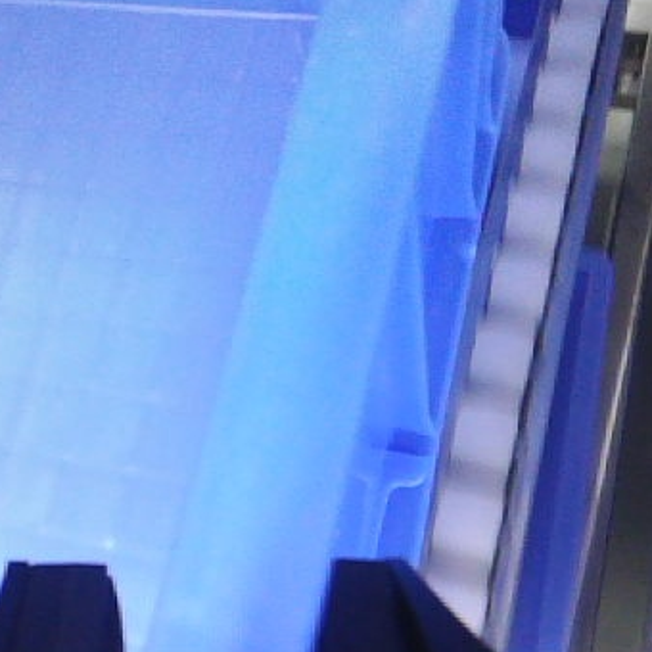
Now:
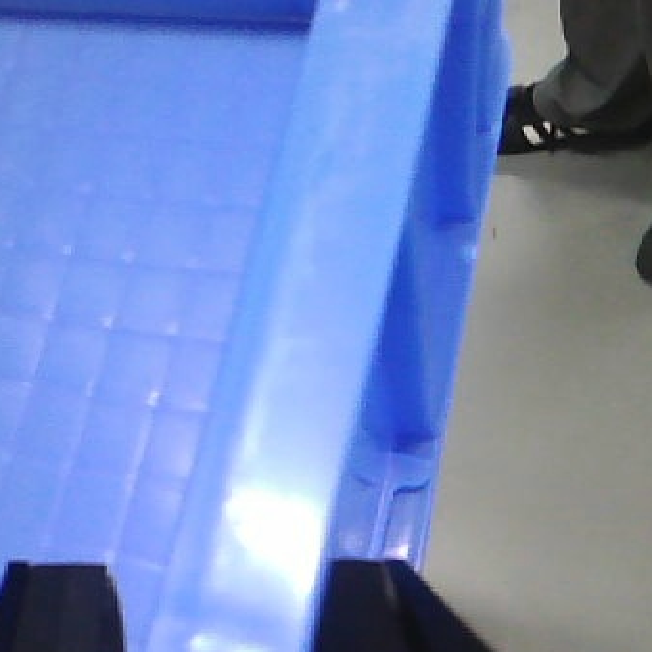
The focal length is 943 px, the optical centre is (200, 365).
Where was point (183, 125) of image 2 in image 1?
[182, 122]
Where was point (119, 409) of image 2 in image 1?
[119, 407]
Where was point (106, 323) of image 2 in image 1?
[99, 324]
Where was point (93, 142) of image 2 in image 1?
[91, 139]
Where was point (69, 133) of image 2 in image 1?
[68, 130]
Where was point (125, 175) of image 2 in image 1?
[124, 172]
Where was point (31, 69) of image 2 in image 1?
[30, 66]
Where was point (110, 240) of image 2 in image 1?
[109, 238]
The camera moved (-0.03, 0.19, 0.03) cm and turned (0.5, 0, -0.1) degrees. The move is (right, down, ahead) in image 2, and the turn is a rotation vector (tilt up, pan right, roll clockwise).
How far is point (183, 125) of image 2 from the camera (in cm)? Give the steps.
In image 1: (182, 122)
Lens distortion: small
Without the rotation = (182, 122) rotated by (-0.5, 0, 0.1) degrees = (182, 131)
Disparity in y = 131 - 125 = 6 px, too small to triangulate
Depth ≈ 31.1 cm
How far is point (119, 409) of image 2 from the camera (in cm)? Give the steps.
In image 1: (119, 407)
Lens distortion: small
Without the rotation = (119, 407) rotated by (-0.5, 0, 0.1) degrees = (119, 415)
Disparity in y = 415 - 409 = 6 px, too small to triangulate
Depth ≈ 28.0 cm
